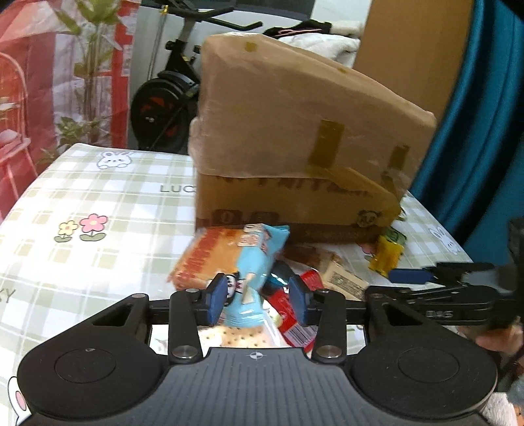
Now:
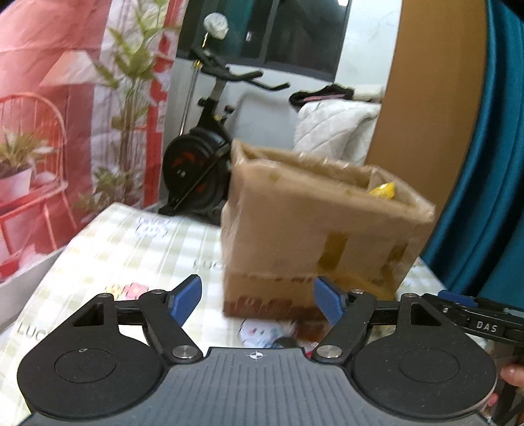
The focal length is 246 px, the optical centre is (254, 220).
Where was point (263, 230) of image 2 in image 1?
[240, 114]
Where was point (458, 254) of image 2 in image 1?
[447, 190]
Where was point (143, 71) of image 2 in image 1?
[107, 16]
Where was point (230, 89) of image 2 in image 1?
[199, 31]
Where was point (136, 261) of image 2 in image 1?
[95, 193]
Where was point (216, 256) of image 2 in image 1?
[186, 179]
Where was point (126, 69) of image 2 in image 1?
[89, 15]
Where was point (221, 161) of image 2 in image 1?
[191, 102]
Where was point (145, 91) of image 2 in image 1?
[109, 36]
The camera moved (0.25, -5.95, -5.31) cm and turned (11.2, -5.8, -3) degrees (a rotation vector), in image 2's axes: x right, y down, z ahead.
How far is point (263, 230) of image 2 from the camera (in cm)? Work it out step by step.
In image 1: (240, 114)
Lens distortion: too large to triangulate
Estimated depth ~ 25.8 cm
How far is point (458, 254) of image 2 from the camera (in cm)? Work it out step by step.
In image 1: (447, 190)
Lens distortion: too large to triangulate
Estimated depth ~ 55.7 cm
